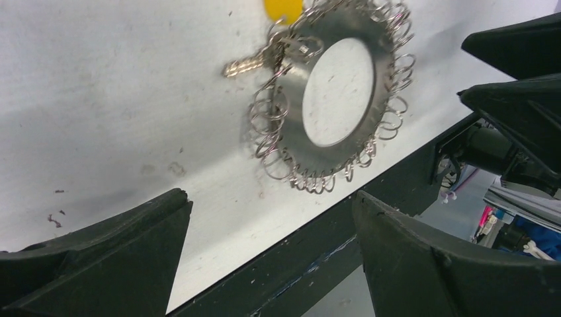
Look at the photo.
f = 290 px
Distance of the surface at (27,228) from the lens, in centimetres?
13.1 centimetres
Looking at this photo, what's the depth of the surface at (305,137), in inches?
8.8 inches
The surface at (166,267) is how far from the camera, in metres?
0.118 metres
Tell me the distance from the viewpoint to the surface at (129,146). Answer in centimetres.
14.5 centimetres
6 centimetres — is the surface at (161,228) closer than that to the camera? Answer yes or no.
no
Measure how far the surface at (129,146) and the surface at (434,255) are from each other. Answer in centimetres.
14.1 centimetres
